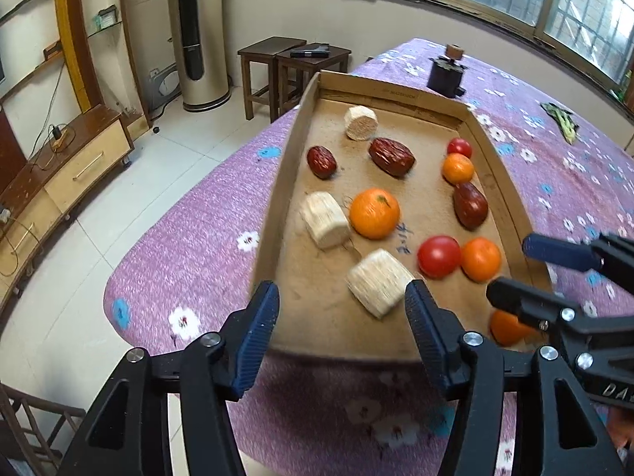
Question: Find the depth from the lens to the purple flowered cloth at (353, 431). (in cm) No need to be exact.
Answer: 12 centimetres.

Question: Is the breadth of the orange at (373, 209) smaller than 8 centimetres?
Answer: Yes.

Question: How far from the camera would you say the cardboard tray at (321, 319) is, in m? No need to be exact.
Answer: 0.16 metres.

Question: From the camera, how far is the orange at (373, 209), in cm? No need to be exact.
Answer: 18 centimetres.

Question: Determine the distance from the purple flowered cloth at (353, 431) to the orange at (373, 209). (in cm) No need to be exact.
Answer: 14 centimetres.

